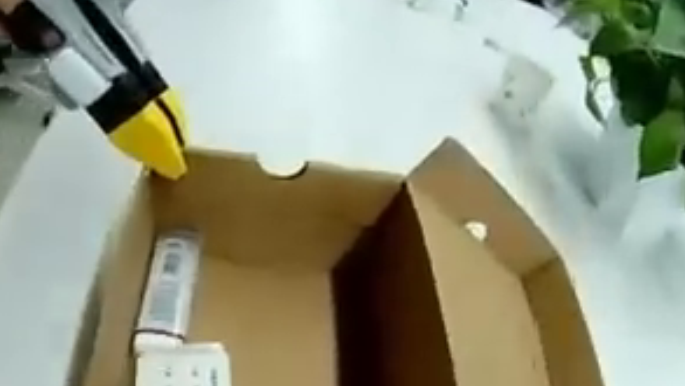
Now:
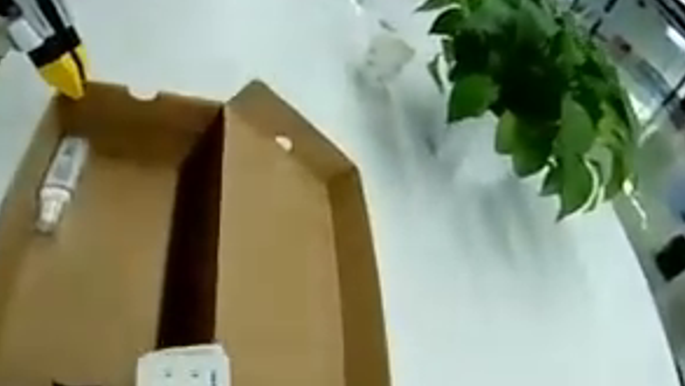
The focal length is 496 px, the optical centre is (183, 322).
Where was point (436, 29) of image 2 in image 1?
[594, 51]
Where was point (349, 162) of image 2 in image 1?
[552, 249]
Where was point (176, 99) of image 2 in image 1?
[330, 172]
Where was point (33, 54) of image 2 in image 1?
[97, 110]
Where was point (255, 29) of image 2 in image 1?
[365, 59]
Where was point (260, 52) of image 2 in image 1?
[381, 88]
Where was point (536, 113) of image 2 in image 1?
out of view
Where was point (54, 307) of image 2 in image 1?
out of view
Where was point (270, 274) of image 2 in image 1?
out of view
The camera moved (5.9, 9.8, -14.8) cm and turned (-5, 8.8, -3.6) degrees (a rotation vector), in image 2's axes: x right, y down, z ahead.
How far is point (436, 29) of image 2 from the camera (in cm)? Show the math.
Match in image 1: (594, 51)
Lens distortion: too large to triangulate
Estimated depth ≈ 49.1 cm
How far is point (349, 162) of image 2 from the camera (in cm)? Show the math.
Match in image 1: (552, 249)
Lens distortion: too large to triangulate
Estimated depth ≈ 46.9 cm
